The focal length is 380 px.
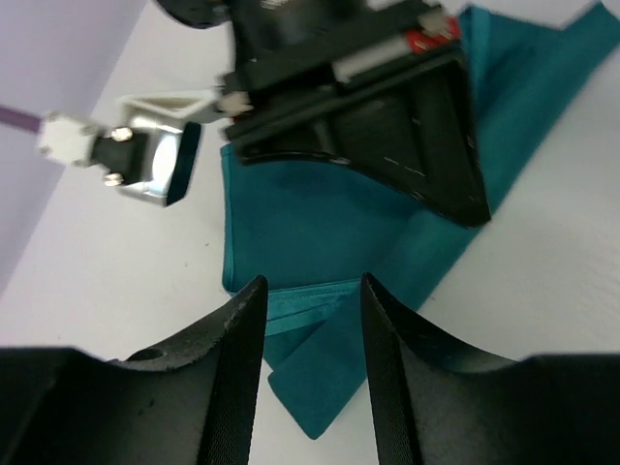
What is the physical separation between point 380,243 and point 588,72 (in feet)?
0.438

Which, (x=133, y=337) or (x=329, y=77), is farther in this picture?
(x=133, y=337)

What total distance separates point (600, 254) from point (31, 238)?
0.667m

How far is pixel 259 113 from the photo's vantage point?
147mm

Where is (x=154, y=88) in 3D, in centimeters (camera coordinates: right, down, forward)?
(-18.6, -16.9, 43.6)

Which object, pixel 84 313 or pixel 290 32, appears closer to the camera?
pixel 290 32

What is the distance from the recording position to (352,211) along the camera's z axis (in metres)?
0.243

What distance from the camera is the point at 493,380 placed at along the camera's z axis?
0.041 m

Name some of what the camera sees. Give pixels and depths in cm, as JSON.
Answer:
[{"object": "napkin", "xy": [320, 379], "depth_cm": 21.3}]

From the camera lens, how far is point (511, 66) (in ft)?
0.661

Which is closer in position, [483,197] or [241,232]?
[483,197]

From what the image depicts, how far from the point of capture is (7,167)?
50.3cm

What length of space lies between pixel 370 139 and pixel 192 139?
0.078 metres

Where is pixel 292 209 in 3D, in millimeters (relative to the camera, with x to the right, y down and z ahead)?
(-17, -17, 272)

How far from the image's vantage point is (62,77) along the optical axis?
0.499 m

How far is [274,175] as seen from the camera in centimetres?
28.7

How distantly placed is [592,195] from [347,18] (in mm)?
134

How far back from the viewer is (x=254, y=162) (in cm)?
15.7
